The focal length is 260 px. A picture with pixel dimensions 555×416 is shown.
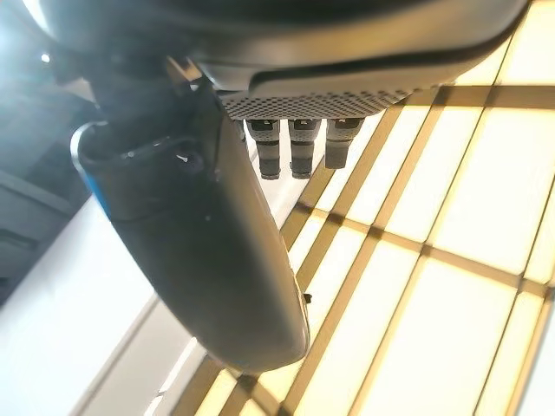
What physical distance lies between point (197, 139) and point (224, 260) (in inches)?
1.12

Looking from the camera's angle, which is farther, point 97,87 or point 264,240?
point 264,240

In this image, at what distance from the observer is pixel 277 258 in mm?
73

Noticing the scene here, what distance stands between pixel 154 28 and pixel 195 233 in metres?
0.04

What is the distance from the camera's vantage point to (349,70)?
0.05 m

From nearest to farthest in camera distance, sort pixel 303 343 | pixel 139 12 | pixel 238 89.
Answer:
pixel 139 12, pixel 238 89, pixel 303 343

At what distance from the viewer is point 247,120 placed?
0.12 metres

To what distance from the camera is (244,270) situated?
2.60 inches

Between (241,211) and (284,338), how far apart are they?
47 mm

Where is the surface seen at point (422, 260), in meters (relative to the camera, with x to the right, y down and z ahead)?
(0.492, 0.144, 0.891)

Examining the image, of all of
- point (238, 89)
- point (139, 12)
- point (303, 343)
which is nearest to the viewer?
point (139, 12)

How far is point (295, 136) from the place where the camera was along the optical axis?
145 mm

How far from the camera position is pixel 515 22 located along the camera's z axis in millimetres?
45

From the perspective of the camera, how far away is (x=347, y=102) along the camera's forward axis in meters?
0.07

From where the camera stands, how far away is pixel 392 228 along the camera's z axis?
1.00 m

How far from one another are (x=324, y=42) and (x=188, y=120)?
0.03 metres

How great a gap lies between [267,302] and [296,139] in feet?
0.33

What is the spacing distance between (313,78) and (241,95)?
0.062ft

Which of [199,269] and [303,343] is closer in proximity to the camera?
[199,269]

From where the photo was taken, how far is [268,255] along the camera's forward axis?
0.227 feet

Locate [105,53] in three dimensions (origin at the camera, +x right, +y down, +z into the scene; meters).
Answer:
(-0.028, -0.027, 0.043)

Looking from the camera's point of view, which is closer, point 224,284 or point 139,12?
point 139,12

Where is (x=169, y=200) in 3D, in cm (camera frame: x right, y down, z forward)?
(-2.2, -0.3, 5.4)
